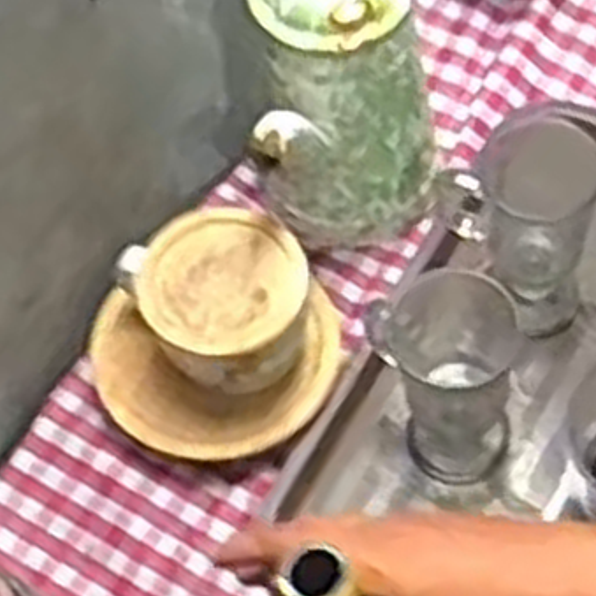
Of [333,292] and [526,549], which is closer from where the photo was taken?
[526,549]

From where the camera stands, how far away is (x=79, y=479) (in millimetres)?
899

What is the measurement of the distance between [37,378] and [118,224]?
0.376 ft

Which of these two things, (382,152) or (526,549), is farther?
(382,152)

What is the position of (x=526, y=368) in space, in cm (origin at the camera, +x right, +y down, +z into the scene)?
(15.3, 4.7, 90.4)

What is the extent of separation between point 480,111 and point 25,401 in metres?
0.384

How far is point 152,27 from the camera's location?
873 mm

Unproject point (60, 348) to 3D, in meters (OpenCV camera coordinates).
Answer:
(-0.156, 0.034, 0.928)

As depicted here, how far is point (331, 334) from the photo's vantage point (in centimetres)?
90.8

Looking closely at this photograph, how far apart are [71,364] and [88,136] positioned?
160 mm

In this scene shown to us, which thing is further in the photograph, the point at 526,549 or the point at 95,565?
the point at 95,565

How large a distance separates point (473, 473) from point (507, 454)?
25mm

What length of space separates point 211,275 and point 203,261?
0.012 m

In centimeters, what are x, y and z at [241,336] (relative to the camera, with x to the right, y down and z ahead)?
(-3.3, 2.3, 82.2)

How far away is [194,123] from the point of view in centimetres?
97.4

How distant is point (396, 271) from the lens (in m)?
0.965

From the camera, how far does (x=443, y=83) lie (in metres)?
1.032

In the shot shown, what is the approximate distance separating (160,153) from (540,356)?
0.292 m

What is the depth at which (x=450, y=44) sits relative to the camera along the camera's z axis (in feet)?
3.436

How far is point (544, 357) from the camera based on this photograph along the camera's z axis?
0.901 m

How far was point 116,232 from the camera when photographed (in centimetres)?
92.8
